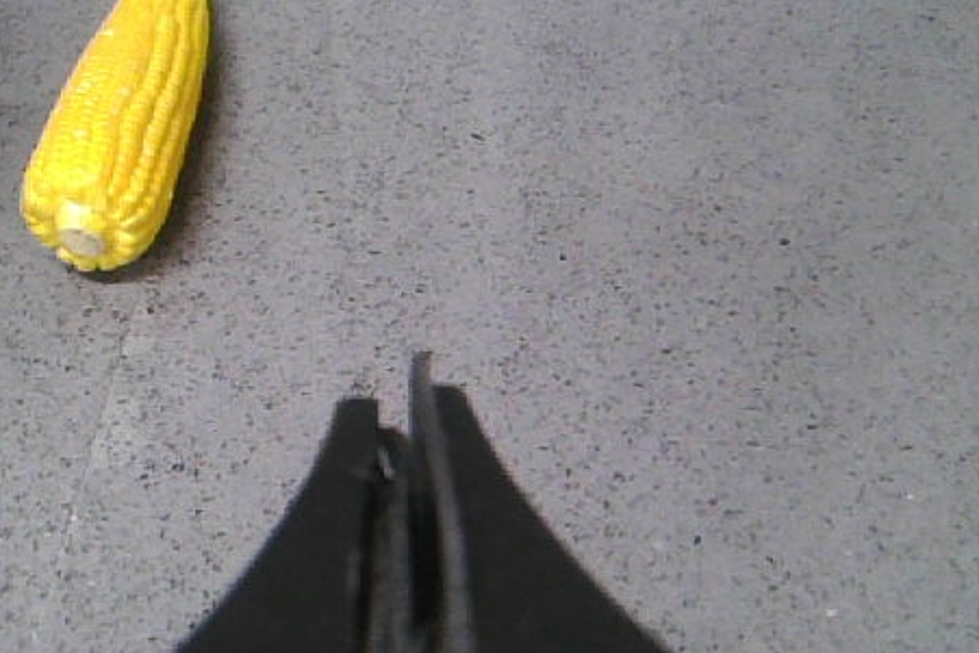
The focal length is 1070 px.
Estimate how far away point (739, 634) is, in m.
0.297
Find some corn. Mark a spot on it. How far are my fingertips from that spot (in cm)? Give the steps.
Where the fingertips would meet: pixel (411, 476), depth ~ 11.7 cm
Corn: pixel (109, 155), depth ~ 37.8 cm
Forward = object depth - fingertip depth = 37.8 - 11.7 = 26.1 cm
Right of the fingertips ~ -10.0 cm
Down from the fingertips ~ -4.2 cm
Total distance = sqrt(forward**2 + right**2 + down**2) = sqrt(26.1**2 + (-10.0)**2 + (-4.2)**2) = 28.3 cm
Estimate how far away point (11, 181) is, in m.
0.435
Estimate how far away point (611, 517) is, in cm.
32.2
